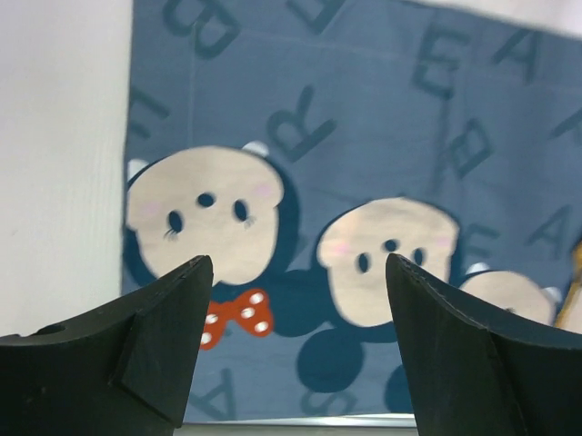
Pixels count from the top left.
<question>camera to the point at (x=73, y=347) distance pls
In centimetres, please.</question>
<answer>About 6.1cm.</answer>
<question>Which is closest to the camera between the point at (x=310, y=418) and the point at (x=379, y=25)?</question>
<answer>The point at (x=379, y=25) is closest.</answer>
<question>Report the depth value at the point at (x=401, y=59). In centimetres, please.</question>
<answer>Roughly 32.2cm.</answer>
<question>What's farther from the viewpoint: the point at (x=400, y=285) or the point at (x=366, y=378)?</question>
<answer>The point at (x=366, y=378) is further away.</answer>
<question>Compute the norm of the vector from the point at (x=310, y=418) to the point at (x=379, y=25). In centimetres, please.</question>
<answer>approx 38.9cm</answer>
<question>The point at (x=232, y=119) — depth? In centimetres, please.</question>
<answer>Roughly 30.5cm.</answer>
